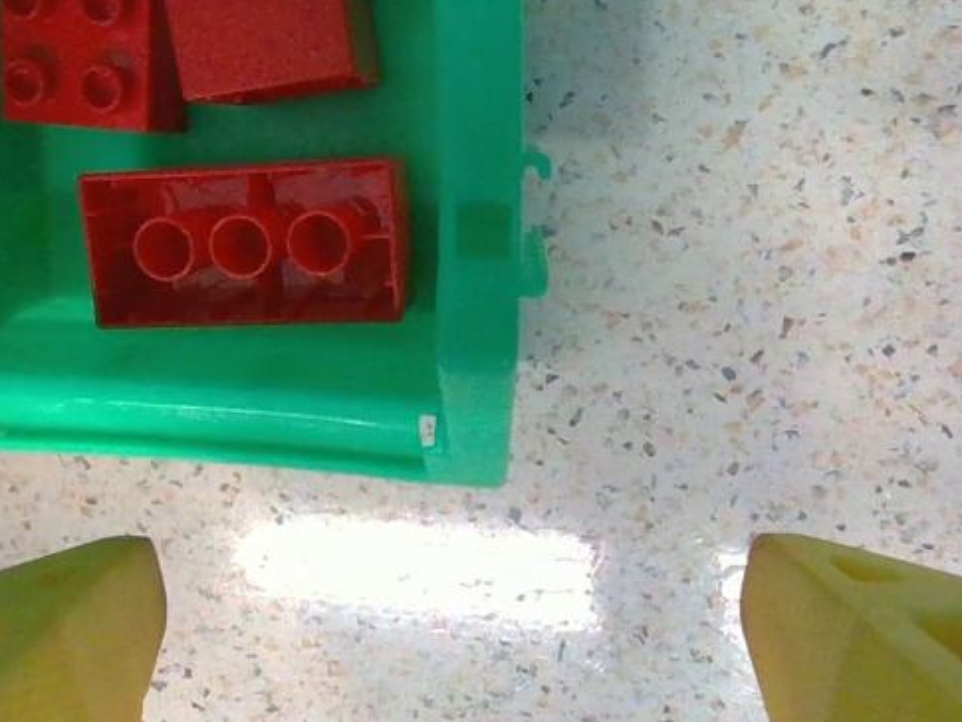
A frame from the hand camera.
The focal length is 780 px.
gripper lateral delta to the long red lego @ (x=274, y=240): Left 3.4 cm.
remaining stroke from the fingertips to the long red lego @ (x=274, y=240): 7.2 cm.
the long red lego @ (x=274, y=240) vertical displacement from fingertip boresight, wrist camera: Up 1.3 cm.
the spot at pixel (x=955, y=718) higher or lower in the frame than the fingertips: Lower.
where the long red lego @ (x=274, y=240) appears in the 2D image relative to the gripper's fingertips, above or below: Above.
